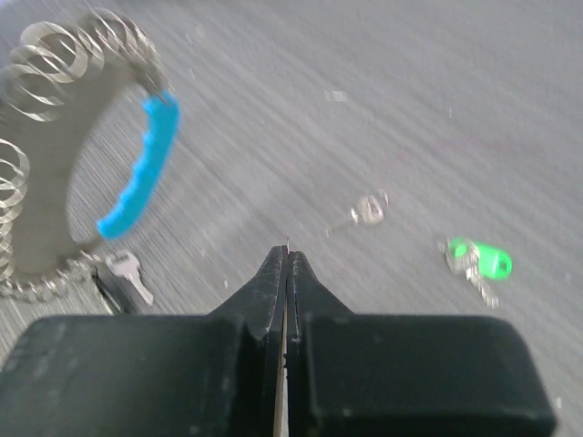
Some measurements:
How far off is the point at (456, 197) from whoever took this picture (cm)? 30.2 cm
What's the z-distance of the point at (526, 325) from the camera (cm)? 25.7 cm
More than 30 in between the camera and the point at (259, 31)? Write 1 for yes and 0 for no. 0
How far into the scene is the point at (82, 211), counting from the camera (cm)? 32.3 cm
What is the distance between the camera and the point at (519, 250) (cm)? 27.9 cm
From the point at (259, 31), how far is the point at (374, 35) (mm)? 129 mm
